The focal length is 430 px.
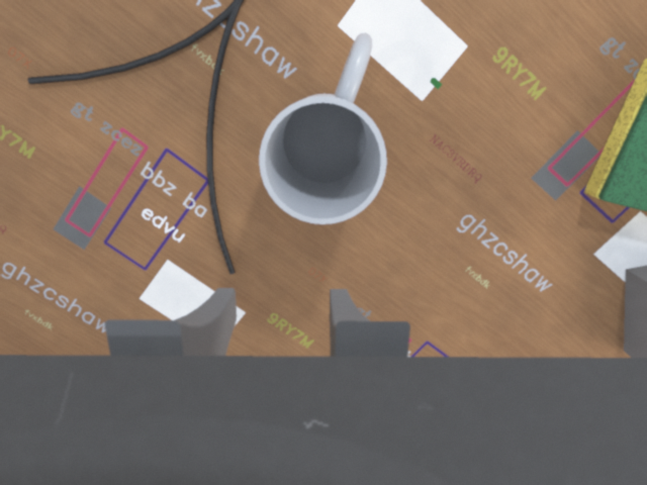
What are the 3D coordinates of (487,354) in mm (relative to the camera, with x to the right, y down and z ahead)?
(142, 97, 372)

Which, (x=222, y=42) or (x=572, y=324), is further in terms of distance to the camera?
(x=572, y=324)

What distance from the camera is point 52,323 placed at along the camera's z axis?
367mm

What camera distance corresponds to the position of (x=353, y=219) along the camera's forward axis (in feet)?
1.090

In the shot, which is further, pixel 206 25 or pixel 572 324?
pixel 572 324

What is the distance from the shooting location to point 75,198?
32.9 centimetres

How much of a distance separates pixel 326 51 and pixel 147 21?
12.1 cm

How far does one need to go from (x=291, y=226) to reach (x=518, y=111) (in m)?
0.184

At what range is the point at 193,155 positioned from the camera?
317mm

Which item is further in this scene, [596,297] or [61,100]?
[596,297]

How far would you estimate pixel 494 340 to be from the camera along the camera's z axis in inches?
14.46

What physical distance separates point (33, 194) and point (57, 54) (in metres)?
0.106

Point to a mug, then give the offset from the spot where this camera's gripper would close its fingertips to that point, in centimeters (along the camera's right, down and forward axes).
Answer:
[326, 151], offset (1.3, -8.3, 19.5)

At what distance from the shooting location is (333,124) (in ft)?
0.999

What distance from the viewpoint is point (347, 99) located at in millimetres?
223

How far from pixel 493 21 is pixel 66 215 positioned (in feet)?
1.118

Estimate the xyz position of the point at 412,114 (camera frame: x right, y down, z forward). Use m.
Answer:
(0.064, -0.091, 0.305)

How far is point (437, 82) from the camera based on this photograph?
29.8cm
